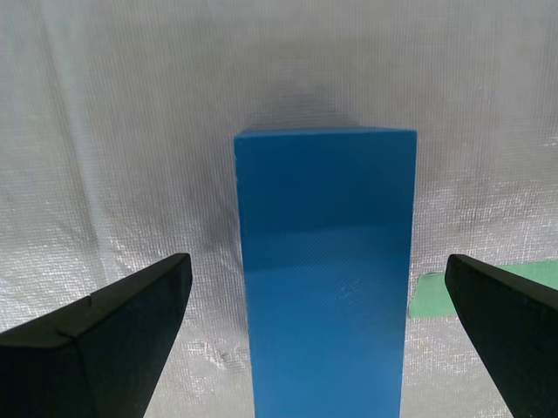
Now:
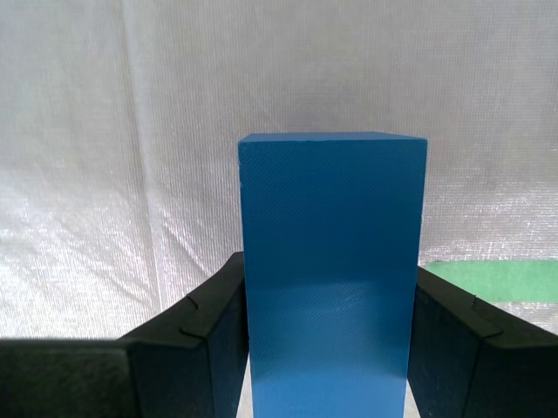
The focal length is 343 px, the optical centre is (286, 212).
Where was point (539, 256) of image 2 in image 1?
[534, 258]
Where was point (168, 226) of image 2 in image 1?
[124, 261]
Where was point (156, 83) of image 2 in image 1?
[93, 92]
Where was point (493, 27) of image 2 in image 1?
[476, 13]
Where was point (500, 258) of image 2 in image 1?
[496, 263]
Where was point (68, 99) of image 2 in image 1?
out of view
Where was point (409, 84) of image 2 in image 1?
[389, 81]
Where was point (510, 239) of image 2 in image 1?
[505, 242]
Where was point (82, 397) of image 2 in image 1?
on the gripper
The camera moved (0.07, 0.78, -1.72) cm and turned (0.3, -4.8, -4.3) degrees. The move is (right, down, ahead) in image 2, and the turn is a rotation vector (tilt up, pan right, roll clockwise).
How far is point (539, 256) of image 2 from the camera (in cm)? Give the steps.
Match in image 1: (534, 258)
Lens distortion: small
Without the rotation = (534, 258) rotated by (-0.3, 4.8, 4.3) degrees = (576, 284)
Parallax in x = 576 - 539 = 37 px
Pixels from centre = 576 - 286 = 290 px
Depth = (focal length × move right - pixels from centre × move ahead) / parallax = (343 × 0.07 - 290 × (-1.72)) / 37 = (24.01 - (-498.8)) / 37 = 522.81 / 37 = 14.1 cm
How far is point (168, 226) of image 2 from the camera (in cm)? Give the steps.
Match in image 1: (124, 261)
Lens distortion: small
Without the rotation = (124, 261) rotated by (-0.3, 4.8, 4.3) degrees = (155, 250)
Parallax in y = 250 - 226 = 24 px
Pixels from centre = 250 - 212 = 38 px
Depth = (focal length × move down - pixels from centre × move ahead) / parallax = (343 × 0.78 - 38 × (-1.72)) / 24 = (267.54 - (-65.36)) / 24 = 332.9 / 24 = 13.9 cm
